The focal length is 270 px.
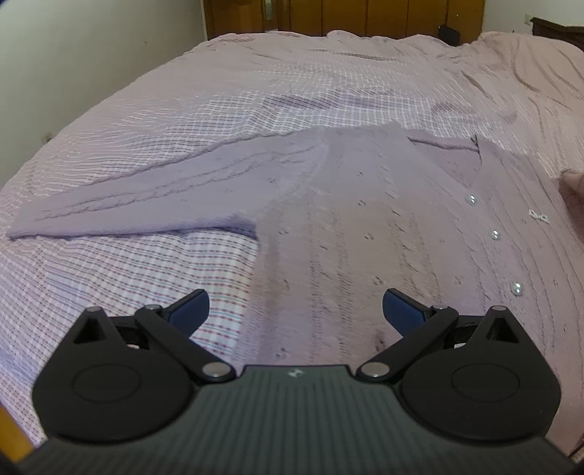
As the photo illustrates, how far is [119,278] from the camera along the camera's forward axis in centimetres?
21.3

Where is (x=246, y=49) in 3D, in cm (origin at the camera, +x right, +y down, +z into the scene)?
(-19.9, -71.4, 88.3)

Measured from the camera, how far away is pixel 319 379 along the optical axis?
58 millimetres

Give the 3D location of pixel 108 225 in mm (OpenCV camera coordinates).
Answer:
(-218, -7, 259)

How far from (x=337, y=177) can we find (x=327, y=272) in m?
0.12

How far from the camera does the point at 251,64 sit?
0.69 m

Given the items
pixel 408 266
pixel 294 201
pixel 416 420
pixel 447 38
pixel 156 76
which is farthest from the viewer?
pixel 447 38

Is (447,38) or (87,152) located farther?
(447,38)

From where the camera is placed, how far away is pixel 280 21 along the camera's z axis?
2.27m

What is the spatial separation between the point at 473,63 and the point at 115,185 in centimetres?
130.2

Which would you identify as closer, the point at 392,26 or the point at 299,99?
the point at 299,99

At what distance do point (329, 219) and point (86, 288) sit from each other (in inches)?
9.83

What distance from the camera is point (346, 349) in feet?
0.58

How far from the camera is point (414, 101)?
0.44 metres

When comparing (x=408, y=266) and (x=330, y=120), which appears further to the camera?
(x=330, y=120)

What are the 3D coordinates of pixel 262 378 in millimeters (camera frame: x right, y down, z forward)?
(-8, 35, 58)

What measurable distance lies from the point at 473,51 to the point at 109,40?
2.35 meters

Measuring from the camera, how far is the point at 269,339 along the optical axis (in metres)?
0.18

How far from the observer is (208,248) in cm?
23.9

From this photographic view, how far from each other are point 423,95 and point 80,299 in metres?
0.64

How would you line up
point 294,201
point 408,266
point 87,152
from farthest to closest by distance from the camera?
1. point 87,152
2. point 294,201
3. point 408,266

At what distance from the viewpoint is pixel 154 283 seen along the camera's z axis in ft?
0.70

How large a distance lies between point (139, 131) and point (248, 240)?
0.35 metres
